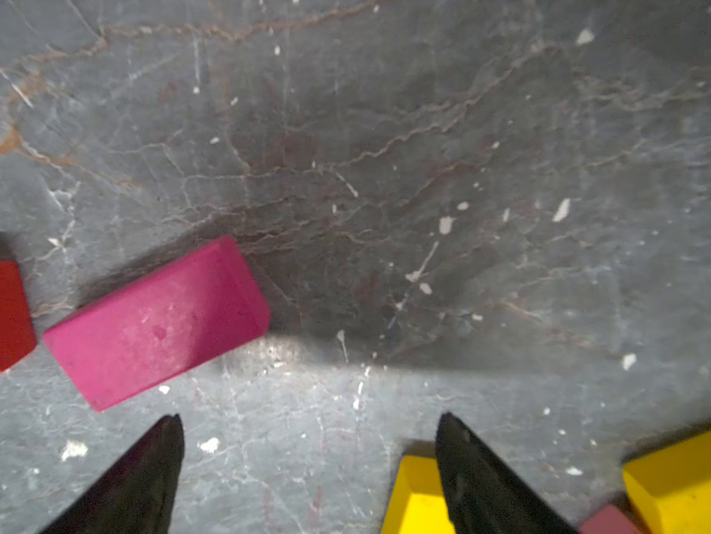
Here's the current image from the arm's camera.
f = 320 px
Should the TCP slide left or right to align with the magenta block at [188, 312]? left
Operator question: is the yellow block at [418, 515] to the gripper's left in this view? no
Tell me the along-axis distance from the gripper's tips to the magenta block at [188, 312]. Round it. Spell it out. one centimetre
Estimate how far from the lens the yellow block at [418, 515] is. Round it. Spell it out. eleven centimetres
